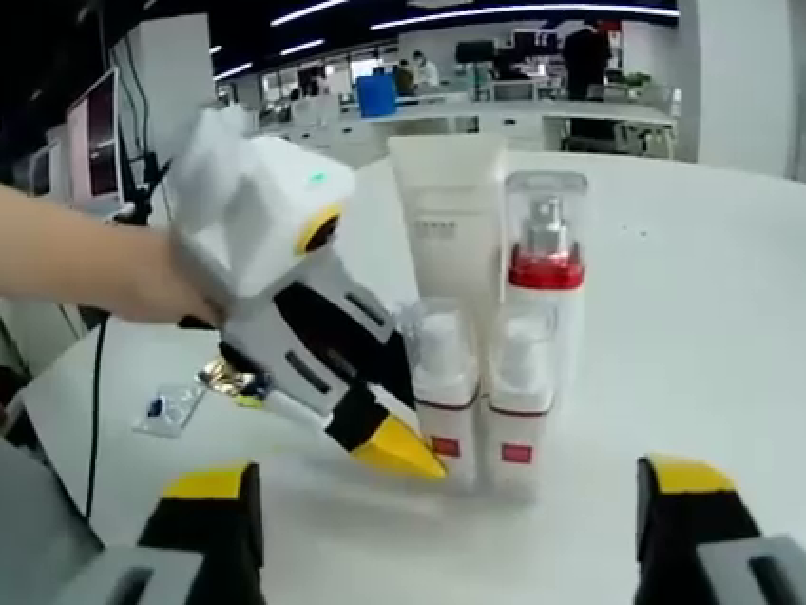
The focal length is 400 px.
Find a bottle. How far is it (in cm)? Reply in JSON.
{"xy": [438, 331], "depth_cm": 15.9}
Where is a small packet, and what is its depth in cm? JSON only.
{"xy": [172, 408], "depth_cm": 28.7}
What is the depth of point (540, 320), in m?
0.166
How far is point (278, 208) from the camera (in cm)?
13.7
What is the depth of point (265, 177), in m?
0.136
